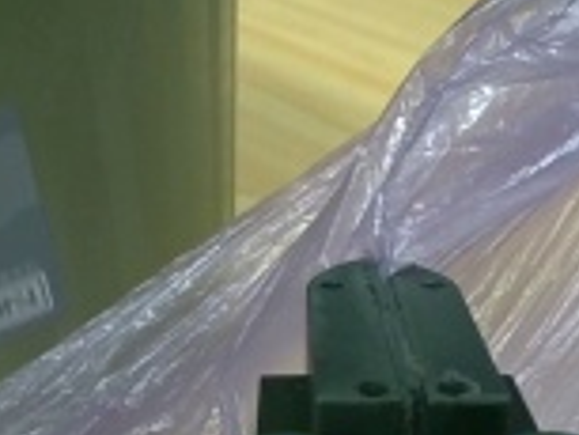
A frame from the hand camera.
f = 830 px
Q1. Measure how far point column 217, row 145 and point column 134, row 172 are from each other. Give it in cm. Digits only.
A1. 3.5

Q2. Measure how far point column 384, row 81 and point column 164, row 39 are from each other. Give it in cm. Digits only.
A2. 23.8

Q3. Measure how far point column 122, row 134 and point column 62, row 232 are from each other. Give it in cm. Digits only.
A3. 2.4

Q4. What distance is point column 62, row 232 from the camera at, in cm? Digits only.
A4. 16.8

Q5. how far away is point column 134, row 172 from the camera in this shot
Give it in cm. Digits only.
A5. 17.5

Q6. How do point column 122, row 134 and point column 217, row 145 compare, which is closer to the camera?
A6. point column 122, row 134

